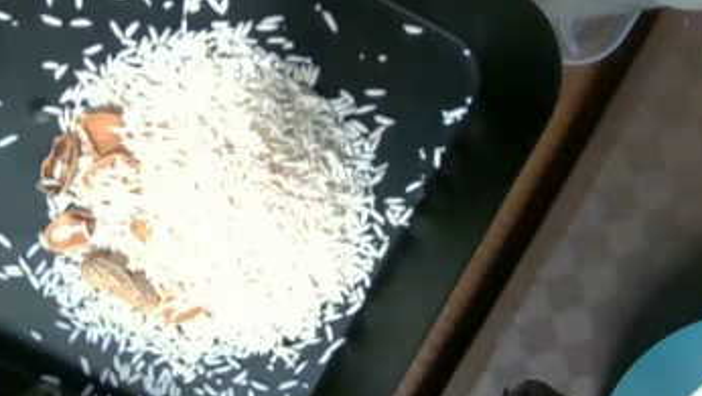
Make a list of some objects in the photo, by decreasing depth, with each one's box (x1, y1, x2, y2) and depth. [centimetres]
- brown nut shell: [43, 209, 95, 254], 21.6 cm
- brown nut shell: [41, 132, 81, 195], 21.4 cm
- brown nut shell: [81, 252, 160, 311], 21.1 cm
- brown nut shell: [81, 112, 124, 158], 21.1 cm

